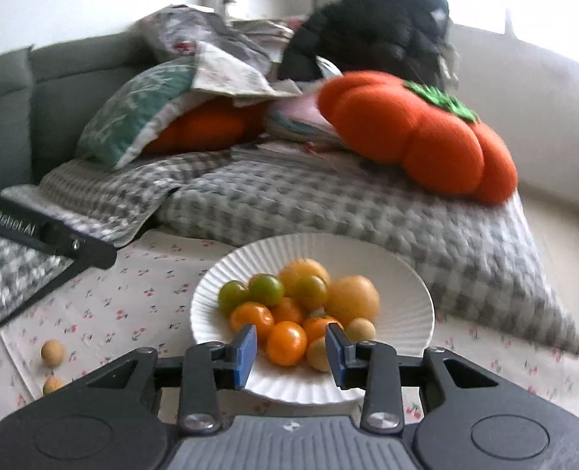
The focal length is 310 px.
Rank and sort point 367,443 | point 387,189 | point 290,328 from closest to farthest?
point 367,443 → point 290,328 → point 387,189

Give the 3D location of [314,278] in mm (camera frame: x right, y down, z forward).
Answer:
(21, 36, 260)

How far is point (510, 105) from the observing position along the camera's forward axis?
156.1 cm

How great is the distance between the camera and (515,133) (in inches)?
63.81

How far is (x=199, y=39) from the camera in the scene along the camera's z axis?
896mm

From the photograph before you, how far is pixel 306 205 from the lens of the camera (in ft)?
1.256

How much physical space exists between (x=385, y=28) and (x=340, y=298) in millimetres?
1133

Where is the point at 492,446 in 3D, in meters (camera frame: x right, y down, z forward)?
(0.039, 0.039, 0.039)

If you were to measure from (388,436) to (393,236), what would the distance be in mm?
299

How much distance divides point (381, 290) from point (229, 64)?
553 millimetres

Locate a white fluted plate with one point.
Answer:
(402, 309)

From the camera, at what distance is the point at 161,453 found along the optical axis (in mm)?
41

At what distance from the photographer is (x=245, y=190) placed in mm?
416

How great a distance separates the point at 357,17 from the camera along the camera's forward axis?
992mm

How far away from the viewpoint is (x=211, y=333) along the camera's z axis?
0.235 metres

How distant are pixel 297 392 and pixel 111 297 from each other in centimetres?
26.0

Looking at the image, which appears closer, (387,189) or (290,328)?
(290,328)

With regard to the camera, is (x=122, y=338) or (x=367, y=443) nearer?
(x=367, y=443)
